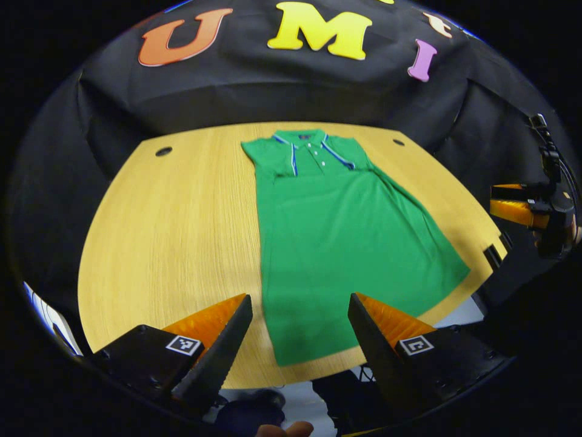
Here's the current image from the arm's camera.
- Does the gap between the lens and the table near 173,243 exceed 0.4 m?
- nope
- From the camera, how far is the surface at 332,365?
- roughly 0.16 m
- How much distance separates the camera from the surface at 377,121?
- roughly 0.67 m
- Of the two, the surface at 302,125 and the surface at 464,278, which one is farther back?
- the surface at 302,125
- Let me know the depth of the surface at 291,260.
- roughly 0.26 m
